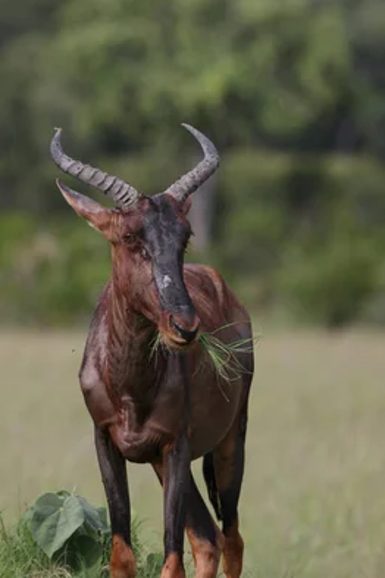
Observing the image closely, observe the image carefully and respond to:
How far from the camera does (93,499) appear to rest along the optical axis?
29342mm

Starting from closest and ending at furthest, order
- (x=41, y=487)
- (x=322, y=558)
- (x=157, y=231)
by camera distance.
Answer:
(x=157, y=231) → (x=322, y=558) → (x=41, y=487)

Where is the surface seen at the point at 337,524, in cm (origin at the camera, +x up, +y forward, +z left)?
(-199, 2652, -123)

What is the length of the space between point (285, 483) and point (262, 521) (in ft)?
9.76

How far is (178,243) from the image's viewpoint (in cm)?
1428

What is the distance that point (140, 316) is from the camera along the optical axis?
14780 mm

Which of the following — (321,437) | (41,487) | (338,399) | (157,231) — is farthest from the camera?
(338,399)

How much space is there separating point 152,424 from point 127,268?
91 cm

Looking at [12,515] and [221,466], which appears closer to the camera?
[221,466]

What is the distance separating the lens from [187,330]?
13655 mm

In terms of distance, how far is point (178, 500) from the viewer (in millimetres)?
14930

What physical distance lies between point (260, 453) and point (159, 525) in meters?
7.56

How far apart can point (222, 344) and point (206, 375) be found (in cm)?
18

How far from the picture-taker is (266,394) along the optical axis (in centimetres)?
4596

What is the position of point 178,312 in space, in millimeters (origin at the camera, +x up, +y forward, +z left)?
(-103, 13757, 61)

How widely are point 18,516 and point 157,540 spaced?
5916mm

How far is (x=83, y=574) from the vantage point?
1617cm

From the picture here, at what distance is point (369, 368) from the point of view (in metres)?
52.2

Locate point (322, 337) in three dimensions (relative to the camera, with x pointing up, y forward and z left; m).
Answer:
(-1.00, 64.56, -2.69)

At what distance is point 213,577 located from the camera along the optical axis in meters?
16.2

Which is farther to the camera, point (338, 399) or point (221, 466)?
point (338, 399)

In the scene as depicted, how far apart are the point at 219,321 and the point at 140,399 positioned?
66.6 inches

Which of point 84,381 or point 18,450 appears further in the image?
point 18,450
